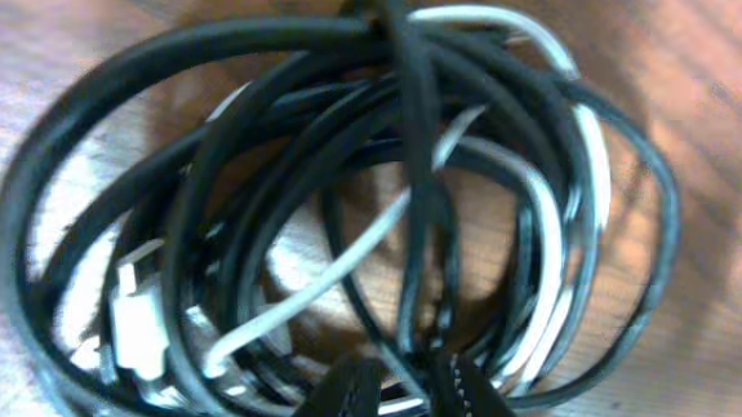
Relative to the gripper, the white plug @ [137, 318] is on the left.
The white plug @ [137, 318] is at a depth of 9 cm.
